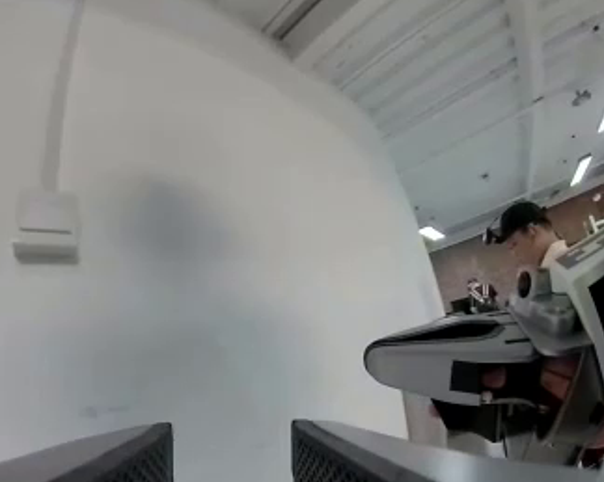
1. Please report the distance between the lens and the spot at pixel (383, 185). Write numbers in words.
Five feet.
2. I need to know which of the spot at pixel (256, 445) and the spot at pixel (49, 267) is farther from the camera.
The spot at pixel (256, 445).
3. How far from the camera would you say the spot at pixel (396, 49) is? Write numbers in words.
Five feet.
